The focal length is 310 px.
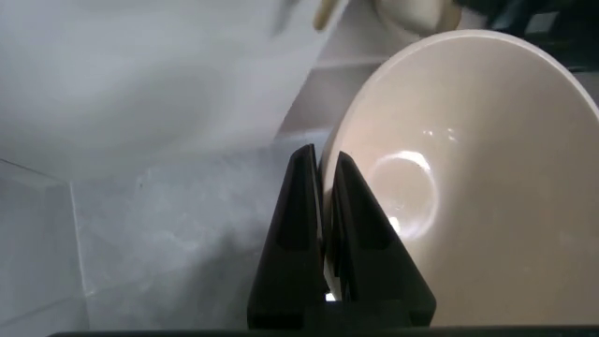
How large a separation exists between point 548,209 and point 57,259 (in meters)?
0.715

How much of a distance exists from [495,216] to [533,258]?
0.087 feet

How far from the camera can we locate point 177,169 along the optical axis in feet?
2.339

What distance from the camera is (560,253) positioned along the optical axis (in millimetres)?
149

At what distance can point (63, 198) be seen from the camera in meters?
0.610

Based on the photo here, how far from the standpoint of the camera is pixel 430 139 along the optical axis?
0.171m

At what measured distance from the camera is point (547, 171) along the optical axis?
6.13 inches

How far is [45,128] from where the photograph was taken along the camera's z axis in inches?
13.38

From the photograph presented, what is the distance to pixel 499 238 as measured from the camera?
0.166m

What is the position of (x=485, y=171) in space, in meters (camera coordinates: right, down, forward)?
(0.107, 0.000, 0.172)

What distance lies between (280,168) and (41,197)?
1.582ft

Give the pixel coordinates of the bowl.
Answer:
[469,187]

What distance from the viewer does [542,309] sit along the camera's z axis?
0.142 meters

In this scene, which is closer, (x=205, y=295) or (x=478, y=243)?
(x=478, y=243)

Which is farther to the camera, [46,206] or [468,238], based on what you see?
[46,206]

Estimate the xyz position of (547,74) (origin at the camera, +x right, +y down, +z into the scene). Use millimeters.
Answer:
(113, -44, 136)

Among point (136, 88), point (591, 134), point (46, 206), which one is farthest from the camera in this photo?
point (46, 206)

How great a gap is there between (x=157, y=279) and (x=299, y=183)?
0.684 meters
